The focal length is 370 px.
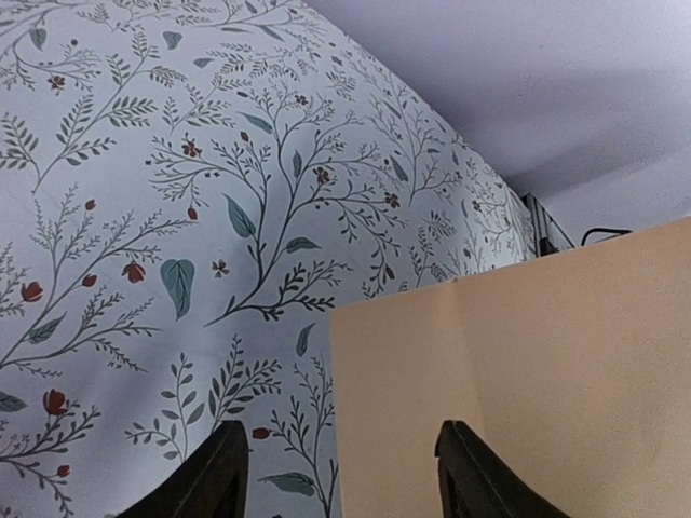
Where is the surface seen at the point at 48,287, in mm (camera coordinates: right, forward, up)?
(-141, 137, -16)

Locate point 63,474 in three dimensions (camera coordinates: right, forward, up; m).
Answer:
(-0.119, 0.106, -0.094)

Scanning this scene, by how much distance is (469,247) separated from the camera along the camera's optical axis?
14.86 inches

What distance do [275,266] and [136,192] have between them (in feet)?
0.315

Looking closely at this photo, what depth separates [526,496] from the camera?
5.4 centimetres

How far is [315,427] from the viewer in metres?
0.189

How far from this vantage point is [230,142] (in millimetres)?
248

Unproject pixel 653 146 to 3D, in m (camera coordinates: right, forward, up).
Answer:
(0.541, 0.462, 0.187)

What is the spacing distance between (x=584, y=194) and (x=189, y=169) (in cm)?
66.0

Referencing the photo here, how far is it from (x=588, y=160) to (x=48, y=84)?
2.377 ft

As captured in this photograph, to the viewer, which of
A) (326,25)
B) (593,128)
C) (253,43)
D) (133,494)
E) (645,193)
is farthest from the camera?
(645,193)

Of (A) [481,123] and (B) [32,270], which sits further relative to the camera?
(A) [481,123]

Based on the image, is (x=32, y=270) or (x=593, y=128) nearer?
(x=32, y=270)

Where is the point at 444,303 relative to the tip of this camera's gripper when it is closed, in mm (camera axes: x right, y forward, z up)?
(40, 48, 32)

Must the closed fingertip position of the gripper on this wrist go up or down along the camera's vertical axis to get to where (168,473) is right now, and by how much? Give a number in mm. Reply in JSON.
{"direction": "down", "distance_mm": 48}

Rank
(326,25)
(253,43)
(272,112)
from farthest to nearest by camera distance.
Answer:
(326,25)
(253,43)
(272,112)

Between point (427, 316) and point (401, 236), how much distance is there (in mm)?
176

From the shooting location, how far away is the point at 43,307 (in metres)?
0.132

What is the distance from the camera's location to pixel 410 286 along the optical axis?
11.43 inches

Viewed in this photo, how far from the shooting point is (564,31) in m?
0.407

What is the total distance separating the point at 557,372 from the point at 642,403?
0.037 meters

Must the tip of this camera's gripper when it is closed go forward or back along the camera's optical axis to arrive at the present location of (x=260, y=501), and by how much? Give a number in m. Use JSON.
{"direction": "forward", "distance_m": 0.058}

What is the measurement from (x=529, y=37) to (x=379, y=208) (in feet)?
1.293

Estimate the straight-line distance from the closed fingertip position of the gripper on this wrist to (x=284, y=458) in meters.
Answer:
0.099

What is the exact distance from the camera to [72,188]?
0.537ft

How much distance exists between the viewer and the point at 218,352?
0.584ft
